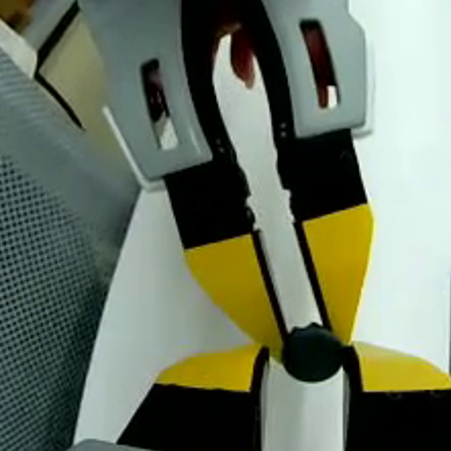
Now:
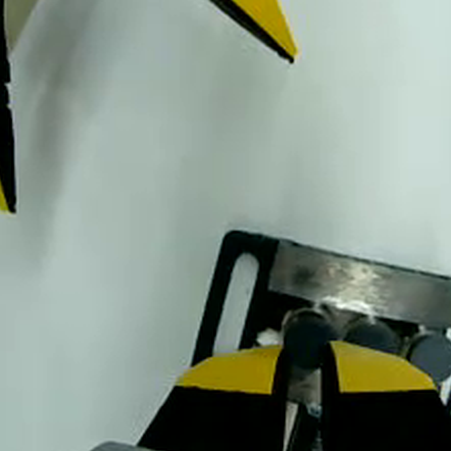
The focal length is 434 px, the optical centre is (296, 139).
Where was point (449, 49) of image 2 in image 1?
out of view
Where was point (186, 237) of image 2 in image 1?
[417, 282]
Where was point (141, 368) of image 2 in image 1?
hidden
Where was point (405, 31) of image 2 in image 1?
out of view
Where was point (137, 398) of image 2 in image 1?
out of view
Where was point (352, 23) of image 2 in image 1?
out of view
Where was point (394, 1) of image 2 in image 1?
out of view
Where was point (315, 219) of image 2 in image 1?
out of view
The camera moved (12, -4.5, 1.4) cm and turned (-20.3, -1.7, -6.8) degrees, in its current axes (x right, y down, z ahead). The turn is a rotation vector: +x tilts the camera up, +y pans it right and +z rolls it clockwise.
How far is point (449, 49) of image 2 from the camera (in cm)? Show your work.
Match in image 1: out of view, so can't triangulate
Depth by eye ≈ 23.8 cm
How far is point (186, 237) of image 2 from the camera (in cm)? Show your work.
Match in image 1: (417, 282)
Lens distortion: too large to triangulate
Depth by eye ≈ 20.9 cm
